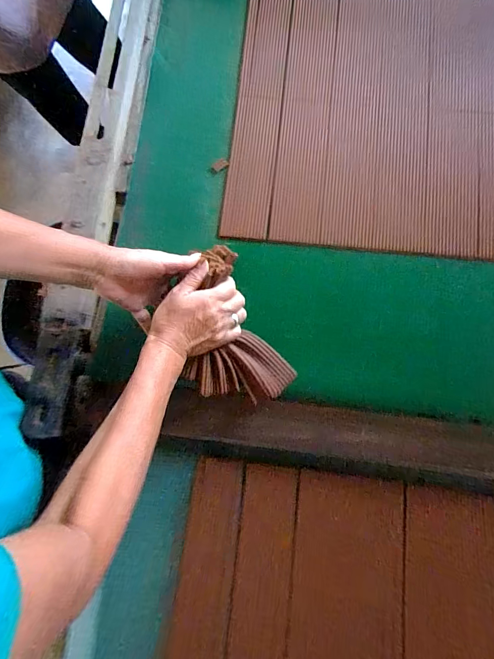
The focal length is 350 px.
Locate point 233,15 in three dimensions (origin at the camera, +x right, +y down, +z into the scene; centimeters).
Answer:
(-2.8, -59.2, 56.3)

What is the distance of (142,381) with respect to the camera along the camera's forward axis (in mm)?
409

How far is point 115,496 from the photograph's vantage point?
354 millimetres

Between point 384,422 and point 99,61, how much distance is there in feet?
4.736

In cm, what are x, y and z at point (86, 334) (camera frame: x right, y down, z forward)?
(-22.7, -0.4, 52.2)

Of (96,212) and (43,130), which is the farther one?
(43,130)

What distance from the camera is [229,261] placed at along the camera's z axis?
1.548 feet

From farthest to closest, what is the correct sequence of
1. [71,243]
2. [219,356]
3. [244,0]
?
1. [244,0]
2. [219,356]
3. [71,243]

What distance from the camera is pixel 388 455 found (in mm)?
528

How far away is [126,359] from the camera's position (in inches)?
21.96

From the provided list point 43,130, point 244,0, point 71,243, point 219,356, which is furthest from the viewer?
point 43,130

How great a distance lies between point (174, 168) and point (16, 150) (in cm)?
135.1

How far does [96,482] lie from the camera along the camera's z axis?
0.350 meters

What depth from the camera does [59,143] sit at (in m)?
1.386

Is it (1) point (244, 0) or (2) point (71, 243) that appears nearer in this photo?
(2) point (71, 243)

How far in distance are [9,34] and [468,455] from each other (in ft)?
4.223

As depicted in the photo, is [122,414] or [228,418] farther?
[228,418]

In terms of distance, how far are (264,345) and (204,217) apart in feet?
0.696

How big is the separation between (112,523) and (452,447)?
43.5cm

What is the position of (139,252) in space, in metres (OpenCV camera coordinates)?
(-0.129, -0.100, 0.419)

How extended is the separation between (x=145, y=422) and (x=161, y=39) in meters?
0.658

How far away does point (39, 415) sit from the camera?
1.667 feet

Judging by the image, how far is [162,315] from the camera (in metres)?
0.434
